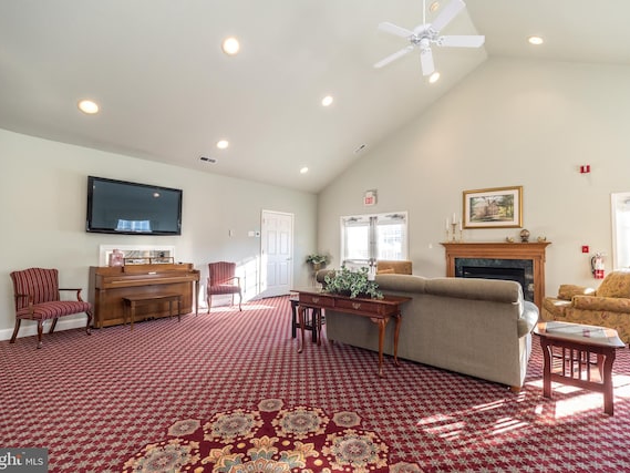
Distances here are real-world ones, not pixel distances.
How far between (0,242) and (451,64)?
746cm

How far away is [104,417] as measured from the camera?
237cm

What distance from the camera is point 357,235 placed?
8.19 m

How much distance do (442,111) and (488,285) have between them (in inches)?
202

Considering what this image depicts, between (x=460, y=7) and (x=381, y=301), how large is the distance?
271 centimetres

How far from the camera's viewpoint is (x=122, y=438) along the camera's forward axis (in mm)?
2104

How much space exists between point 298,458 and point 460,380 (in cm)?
179

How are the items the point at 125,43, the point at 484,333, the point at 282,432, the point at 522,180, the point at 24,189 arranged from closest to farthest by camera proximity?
the point at 282,432 → the point at 484,333 → the point at 125,43 → the point at 24,189 → the point at 522,180

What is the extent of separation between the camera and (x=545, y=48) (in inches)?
201

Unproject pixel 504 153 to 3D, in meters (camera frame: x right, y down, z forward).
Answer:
(3.51, -1.54, 5.92)

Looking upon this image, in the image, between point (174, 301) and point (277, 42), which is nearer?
point (277, 42)

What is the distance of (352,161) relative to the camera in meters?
8.11

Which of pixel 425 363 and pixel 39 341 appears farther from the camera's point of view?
pixel 39 341

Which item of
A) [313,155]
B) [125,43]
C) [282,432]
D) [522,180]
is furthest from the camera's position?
[313,155]

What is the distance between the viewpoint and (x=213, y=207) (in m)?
6.82

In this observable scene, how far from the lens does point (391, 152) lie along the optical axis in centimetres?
748

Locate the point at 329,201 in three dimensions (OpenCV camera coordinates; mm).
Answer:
(402, -957, 8820)

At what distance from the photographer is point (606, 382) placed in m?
2.33

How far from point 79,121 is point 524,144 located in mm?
7084

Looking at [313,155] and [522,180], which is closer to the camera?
[522,180]

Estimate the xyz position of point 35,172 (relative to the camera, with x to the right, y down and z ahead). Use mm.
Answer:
(-3894, -896, 4689)

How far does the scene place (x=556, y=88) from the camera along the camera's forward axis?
541 cm

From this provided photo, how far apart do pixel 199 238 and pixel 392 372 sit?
4.74m
